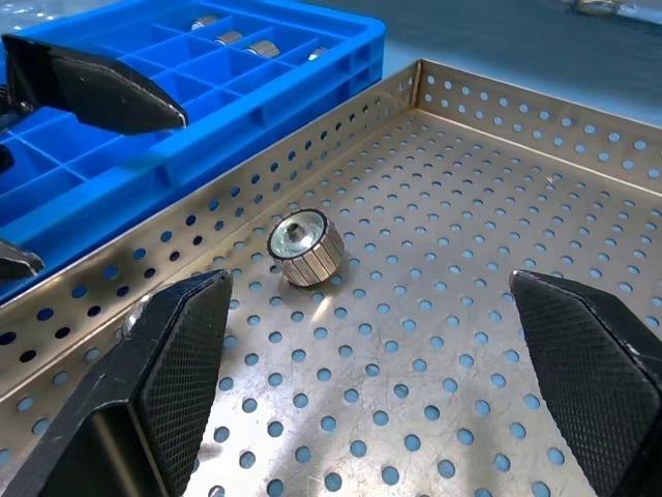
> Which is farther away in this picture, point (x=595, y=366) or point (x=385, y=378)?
point (x=385, y=378)
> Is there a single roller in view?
yes
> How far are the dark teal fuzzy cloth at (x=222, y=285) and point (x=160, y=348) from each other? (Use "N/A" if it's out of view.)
N/A
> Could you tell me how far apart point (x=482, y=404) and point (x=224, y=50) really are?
317 mm
